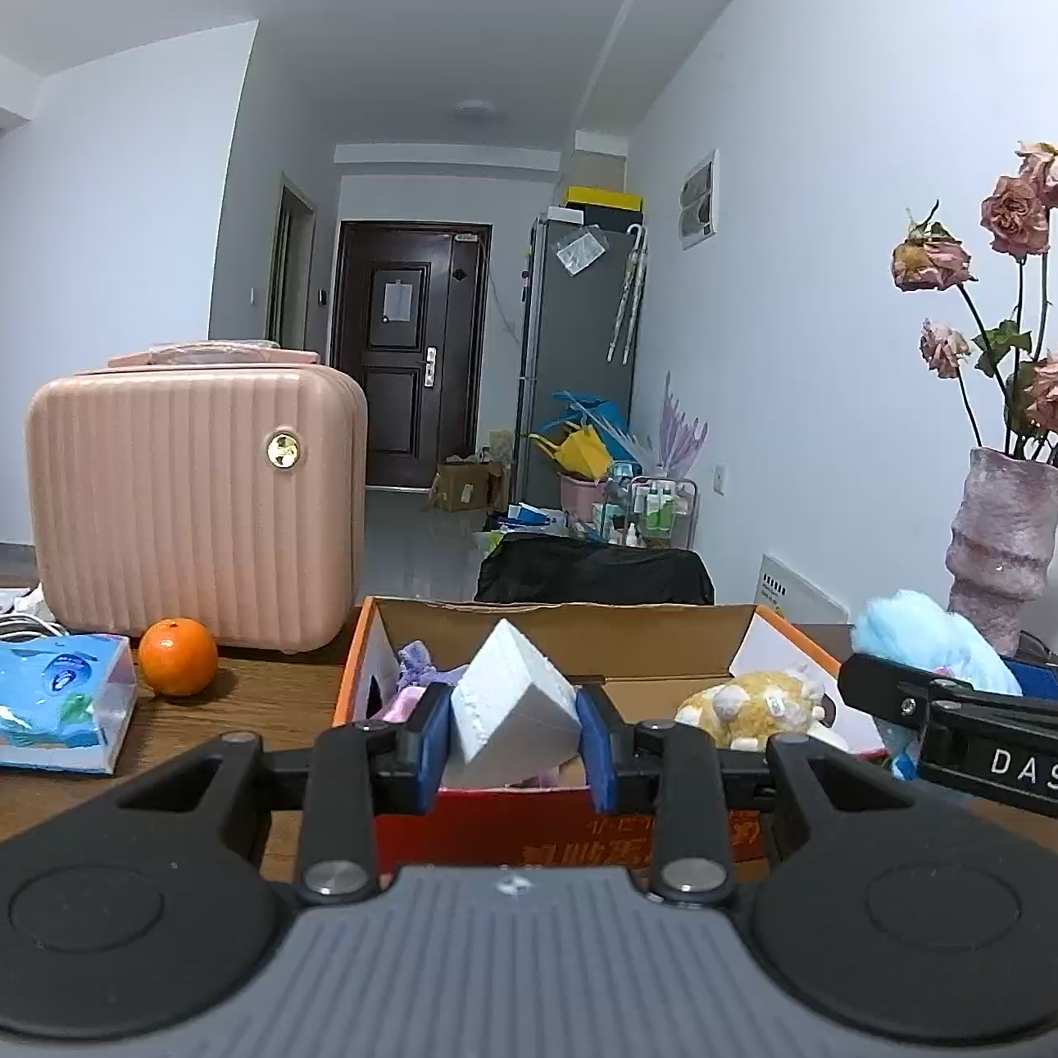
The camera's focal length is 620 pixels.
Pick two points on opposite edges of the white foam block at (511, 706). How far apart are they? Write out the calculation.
True span ≈ 2.8 cm
Edge pixels: (452, 700), (576, 713)
Apparent span = √((576 − 452)² + (713 − 700)²) = 125 px
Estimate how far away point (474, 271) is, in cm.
435.3
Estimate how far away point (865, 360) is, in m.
1.097
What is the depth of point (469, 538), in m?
3.718
